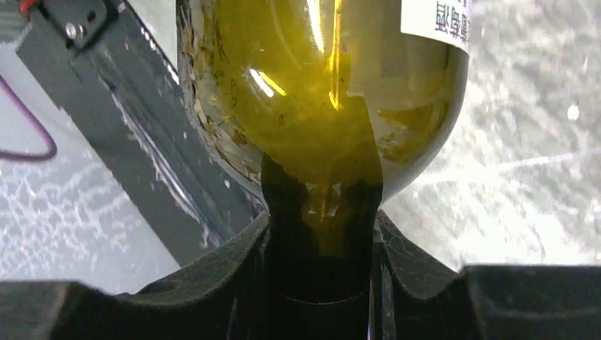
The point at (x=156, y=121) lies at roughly 35.5 cm from the camera.
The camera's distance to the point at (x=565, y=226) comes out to 25.3 cm.
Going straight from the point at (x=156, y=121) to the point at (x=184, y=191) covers 6.4 cm.
